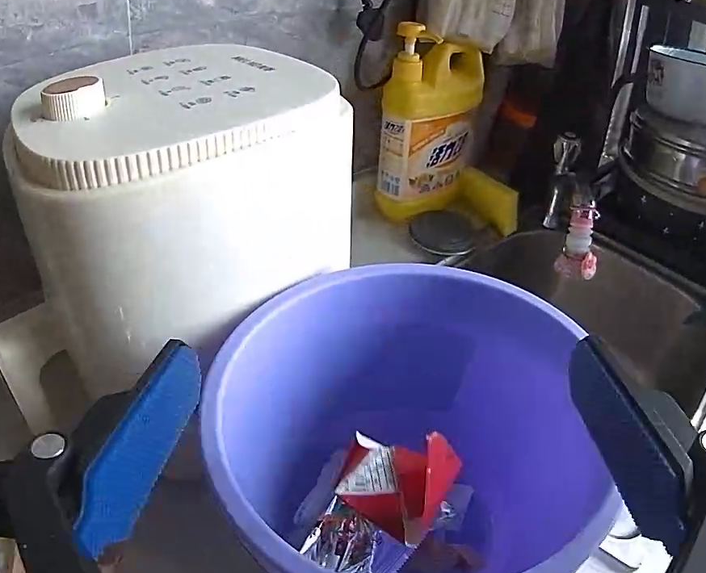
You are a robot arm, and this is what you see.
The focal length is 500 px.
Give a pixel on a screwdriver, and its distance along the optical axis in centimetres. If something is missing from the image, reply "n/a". n/a
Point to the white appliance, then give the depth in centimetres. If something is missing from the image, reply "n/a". (181, 208), 20.8 cm
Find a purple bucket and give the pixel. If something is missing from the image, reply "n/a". (254, 418)
